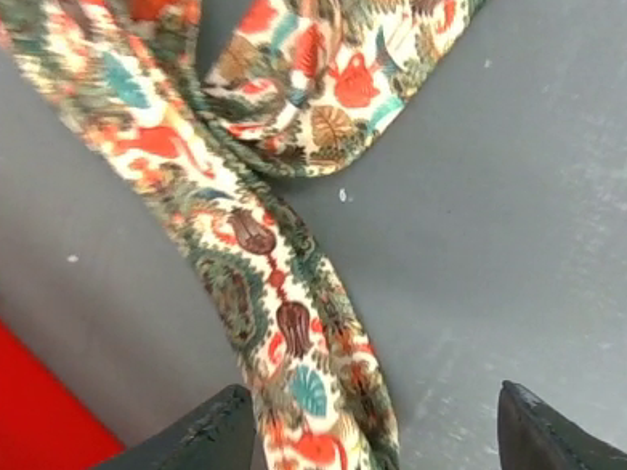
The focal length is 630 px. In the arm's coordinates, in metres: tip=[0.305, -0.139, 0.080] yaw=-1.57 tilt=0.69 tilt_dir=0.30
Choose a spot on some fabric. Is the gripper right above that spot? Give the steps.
Fabric: pixel (355, 15)
Spot straight below the gripper: (422, 335)
Offset right in the picture: about -0.019 m
Offset up in the picture: about 0.100 m
Picture right, in the arm's axes = (cos(yaw), sin(yaw)) = (cos(-1.57), sin(-1.57)) = (0.001, -1.000)
Picture up, in the arm's axes = (-sin(yaw), cos(yaw)) = (1.000, 0.001)
Move = offset right * picture right + offset up * picture up = -0.019 * (0.001, -1.000) + 0.100 * (1.000, 0.001) = (0.100, 0.019) m
New position = tip + move = (0.305, -0.139) + (0.100, 0.019) = (0.405, -0.120) m
Distance to move = sqrt(0.100^2 + 0.019^2) = 0.102 m
Lined up (within 0.02 m)? 0.102 >= 0.02, so no
